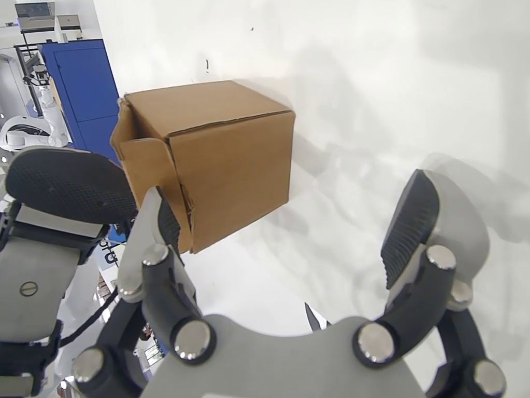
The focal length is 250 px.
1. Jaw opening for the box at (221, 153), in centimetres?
10.1
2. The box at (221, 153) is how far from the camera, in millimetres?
131
